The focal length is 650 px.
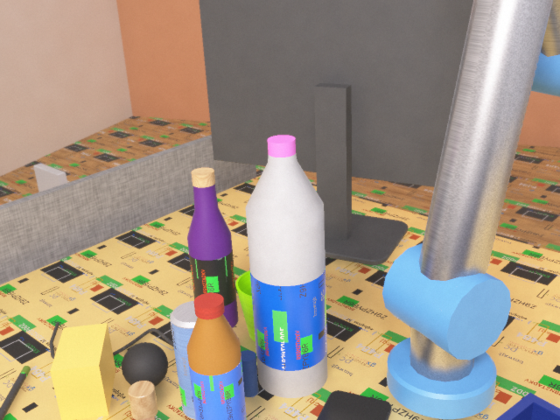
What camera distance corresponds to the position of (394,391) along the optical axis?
76.7 centimetres

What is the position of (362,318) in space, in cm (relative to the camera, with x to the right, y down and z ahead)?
(11.8, 15.6, 93.3)

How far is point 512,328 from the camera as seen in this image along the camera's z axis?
894 millimetres

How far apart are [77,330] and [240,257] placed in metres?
0.370

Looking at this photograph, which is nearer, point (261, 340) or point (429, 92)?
point (261, 340)

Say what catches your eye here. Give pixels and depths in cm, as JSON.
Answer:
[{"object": "ball", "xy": [144, 363], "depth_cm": 78.3}, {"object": "cylinder", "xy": [143, 400], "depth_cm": 74.7}, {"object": "block", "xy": [84, 372], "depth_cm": 74.3}, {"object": "monitor", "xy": [337, 96], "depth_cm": 104.7}]

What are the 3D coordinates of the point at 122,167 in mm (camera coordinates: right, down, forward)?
(-305, -82, 1264)

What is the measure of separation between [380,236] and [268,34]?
398 millimetres

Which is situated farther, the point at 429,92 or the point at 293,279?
the point at 429,92

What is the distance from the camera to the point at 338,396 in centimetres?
77.0

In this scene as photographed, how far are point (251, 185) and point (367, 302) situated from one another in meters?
0.541

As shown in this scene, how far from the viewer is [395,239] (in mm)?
1139

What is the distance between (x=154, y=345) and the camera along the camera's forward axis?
2.652ft

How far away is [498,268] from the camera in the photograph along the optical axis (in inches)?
41.29

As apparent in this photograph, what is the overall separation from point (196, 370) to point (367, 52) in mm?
590

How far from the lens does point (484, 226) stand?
681 millimetres

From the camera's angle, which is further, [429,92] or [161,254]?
[161,254]

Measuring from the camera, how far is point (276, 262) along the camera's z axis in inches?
28.01
